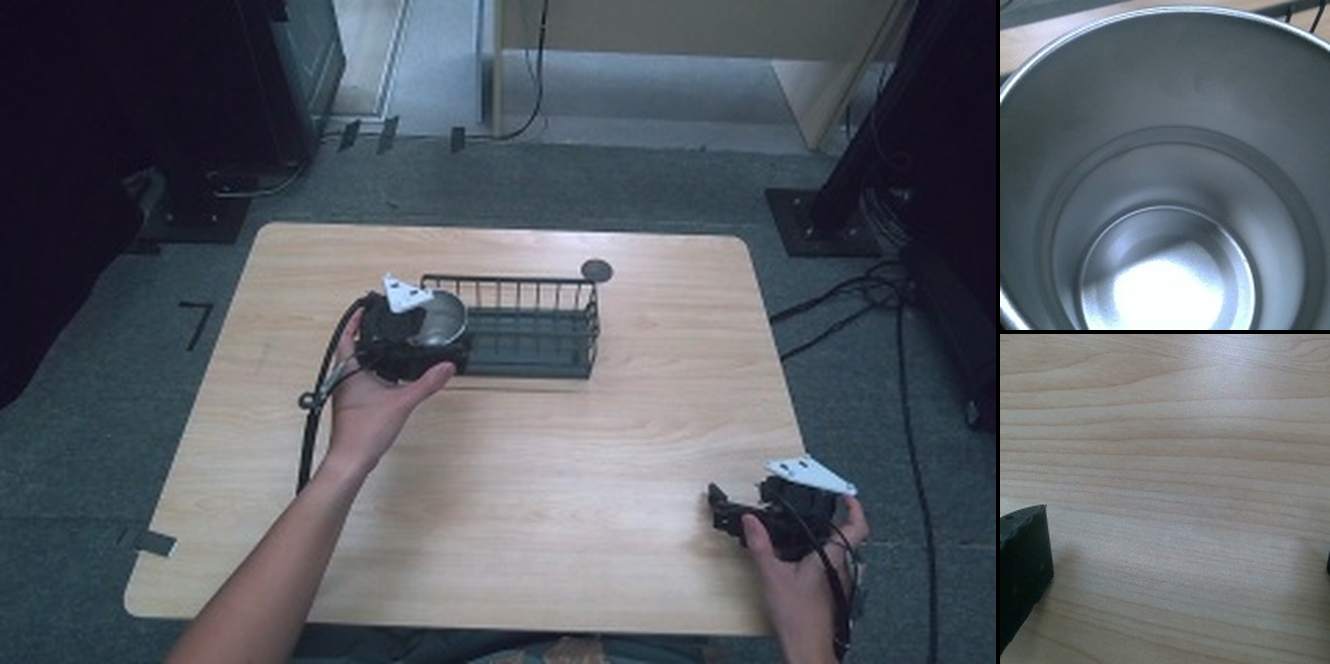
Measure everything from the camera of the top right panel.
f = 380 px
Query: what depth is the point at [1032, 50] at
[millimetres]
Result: About 348 millimetres.
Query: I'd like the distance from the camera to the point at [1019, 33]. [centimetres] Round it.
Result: I'd say 36 centimetres.
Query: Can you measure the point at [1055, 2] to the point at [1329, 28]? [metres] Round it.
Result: Roughly 1.29 metres in a straight line.
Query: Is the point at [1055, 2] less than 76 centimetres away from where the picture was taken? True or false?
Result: false
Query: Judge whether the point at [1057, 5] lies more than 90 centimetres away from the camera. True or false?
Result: true
